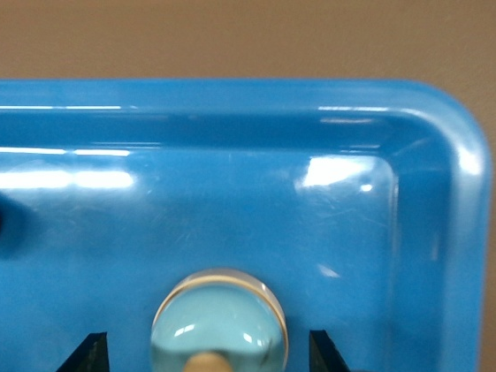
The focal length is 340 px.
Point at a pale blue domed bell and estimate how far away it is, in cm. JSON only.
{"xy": [219, 345], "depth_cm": 13.1}
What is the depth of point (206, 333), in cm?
13.3
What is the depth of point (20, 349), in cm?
18.3
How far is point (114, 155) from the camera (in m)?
0.170
